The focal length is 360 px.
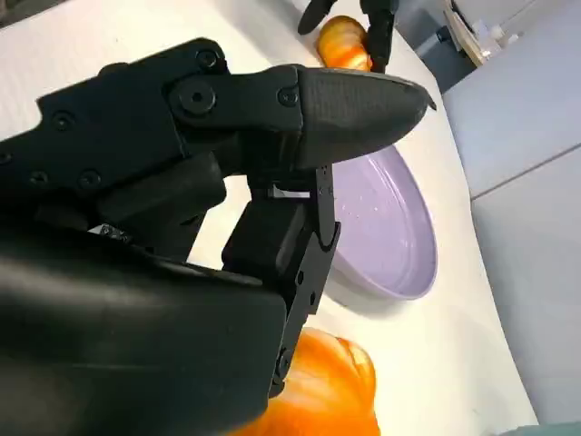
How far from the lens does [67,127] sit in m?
0.062

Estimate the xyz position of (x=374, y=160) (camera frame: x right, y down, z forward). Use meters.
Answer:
(0.086, -0.063, 0.365)

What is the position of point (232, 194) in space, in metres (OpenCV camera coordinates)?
(-0.037, -0.017, 0.228)

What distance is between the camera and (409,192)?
0.368 m

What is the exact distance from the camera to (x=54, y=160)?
0.061 meters

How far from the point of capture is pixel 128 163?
63 millimetres

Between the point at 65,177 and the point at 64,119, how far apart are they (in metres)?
0.010

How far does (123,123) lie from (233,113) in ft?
0.066

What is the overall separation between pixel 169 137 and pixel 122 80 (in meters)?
0.014

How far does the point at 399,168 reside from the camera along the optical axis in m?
0.374

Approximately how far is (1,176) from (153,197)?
0.024 metres

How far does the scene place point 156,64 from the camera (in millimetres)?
66

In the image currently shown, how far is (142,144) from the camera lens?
64 millimetres

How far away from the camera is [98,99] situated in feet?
0.207
